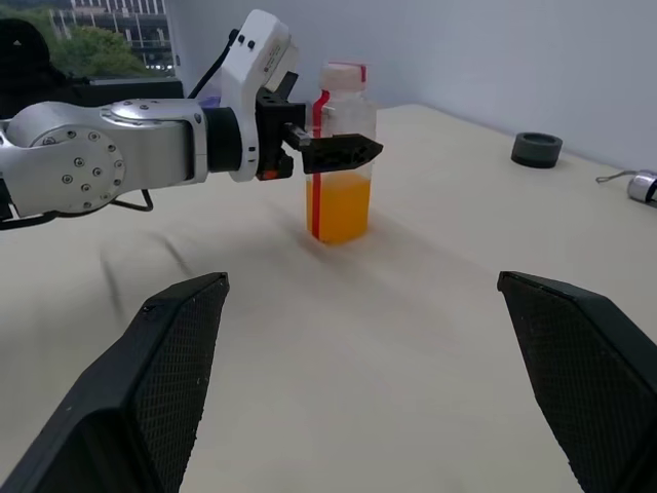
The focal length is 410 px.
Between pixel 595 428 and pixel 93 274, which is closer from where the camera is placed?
pixel 595 428

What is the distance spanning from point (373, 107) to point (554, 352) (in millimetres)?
291

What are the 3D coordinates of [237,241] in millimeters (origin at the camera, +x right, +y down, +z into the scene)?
(-82, -4, 391)

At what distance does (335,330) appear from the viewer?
0.291 metres

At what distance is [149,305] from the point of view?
7.6 cm

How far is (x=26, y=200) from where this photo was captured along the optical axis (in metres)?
0.238

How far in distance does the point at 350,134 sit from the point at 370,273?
0.119m

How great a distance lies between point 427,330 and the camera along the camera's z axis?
29.3cm

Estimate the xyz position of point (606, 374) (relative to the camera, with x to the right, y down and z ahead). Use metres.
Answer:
(0.046, 0.021, 0.065)

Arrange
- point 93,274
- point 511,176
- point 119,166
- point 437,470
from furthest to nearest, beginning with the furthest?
1. point 511,176
2. point 93,274
3. point 119,166
4. point 437,470

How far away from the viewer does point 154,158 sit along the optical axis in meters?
0.277

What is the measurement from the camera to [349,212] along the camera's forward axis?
0.376m

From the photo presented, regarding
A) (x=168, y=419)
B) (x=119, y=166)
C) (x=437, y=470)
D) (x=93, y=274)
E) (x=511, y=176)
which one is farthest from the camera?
(x=511, y=176)

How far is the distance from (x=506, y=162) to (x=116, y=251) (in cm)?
52.3

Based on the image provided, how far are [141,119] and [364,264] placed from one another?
0.211 meters

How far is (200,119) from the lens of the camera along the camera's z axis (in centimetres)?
28.6

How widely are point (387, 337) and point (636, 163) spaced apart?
496 millimetres

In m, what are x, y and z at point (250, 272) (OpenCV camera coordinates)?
(-0.062, 0.023, 0.349)

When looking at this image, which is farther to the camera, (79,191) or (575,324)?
(79,191)

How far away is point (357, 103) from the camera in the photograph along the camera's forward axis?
12.57 inches

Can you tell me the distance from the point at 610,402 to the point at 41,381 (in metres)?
0.295

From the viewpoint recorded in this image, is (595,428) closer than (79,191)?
Yes

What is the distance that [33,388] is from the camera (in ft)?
0.806
